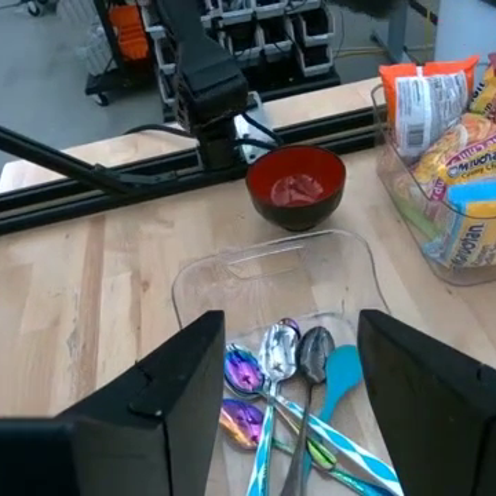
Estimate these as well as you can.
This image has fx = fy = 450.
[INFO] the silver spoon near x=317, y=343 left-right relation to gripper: right
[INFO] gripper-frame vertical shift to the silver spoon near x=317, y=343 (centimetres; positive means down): 17
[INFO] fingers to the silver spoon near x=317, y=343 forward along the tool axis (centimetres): 26
